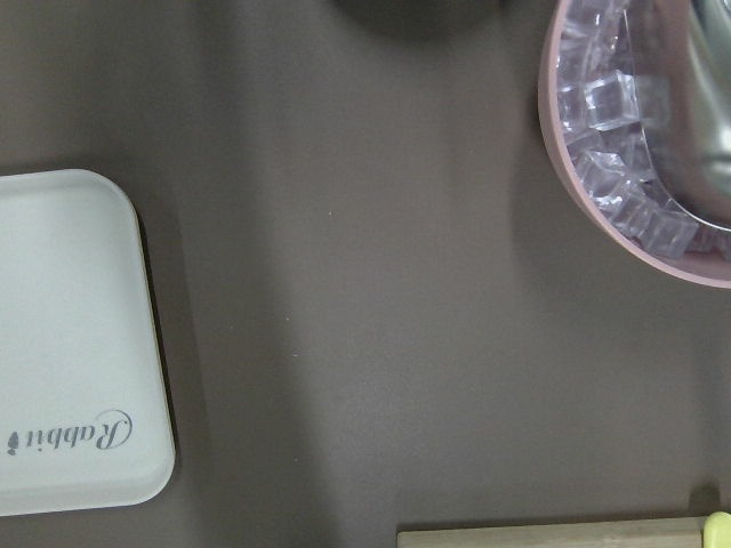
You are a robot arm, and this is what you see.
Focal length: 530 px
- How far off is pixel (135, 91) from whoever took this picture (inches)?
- 12.9 in
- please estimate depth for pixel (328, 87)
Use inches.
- 13.0 in
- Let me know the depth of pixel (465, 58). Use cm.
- 32.8 cm
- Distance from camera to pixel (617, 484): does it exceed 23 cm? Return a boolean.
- true
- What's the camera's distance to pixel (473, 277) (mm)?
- 350 mm
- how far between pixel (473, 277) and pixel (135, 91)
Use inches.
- 9.6 in
